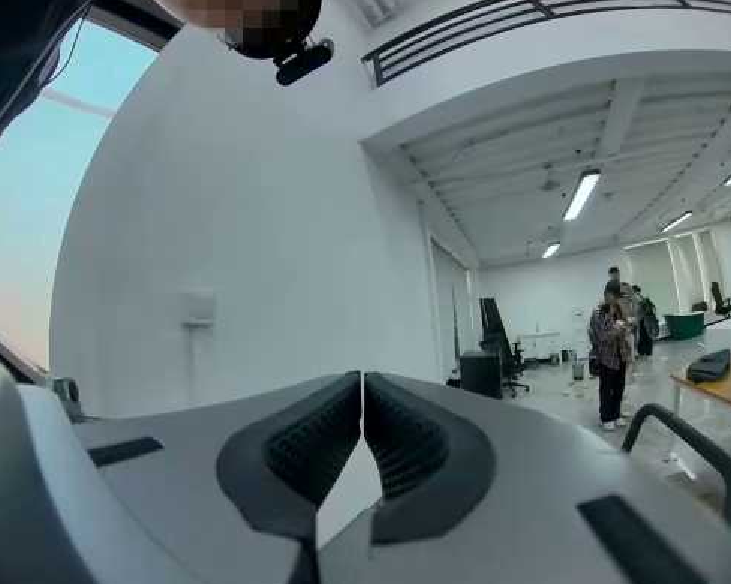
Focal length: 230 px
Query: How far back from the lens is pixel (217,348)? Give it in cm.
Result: 57
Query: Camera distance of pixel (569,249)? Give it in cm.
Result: 415
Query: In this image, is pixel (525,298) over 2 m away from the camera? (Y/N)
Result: Y.
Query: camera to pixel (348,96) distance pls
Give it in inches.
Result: 50
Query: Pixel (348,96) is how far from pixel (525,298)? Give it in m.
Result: 5.37
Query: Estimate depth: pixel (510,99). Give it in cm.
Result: 89
